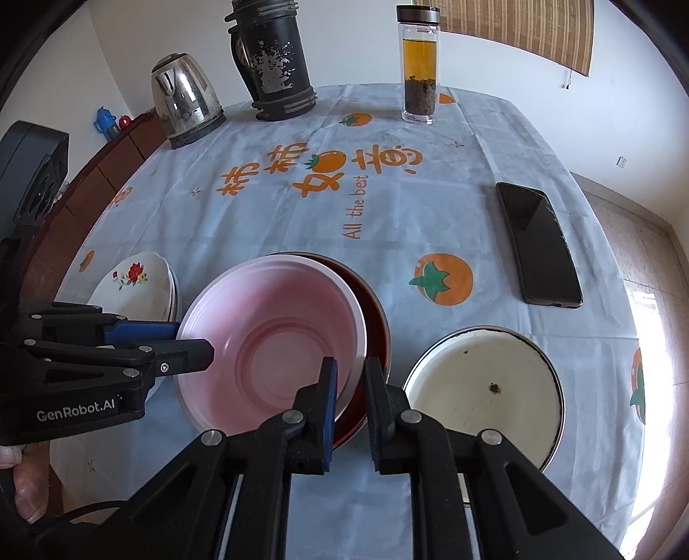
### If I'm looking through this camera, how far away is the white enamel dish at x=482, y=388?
approximately 166 mm

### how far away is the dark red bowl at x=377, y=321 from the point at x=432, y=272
approximately 105 mm

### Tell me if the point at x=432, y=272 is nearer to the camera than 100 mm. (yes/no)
no

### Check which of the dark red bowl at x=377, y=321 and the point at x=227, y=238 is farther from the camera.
the point at x=227, y=238

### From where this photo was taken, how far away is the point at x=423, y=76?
approximately 294 mm

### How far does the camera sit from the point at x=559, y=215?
approximately 237 mm

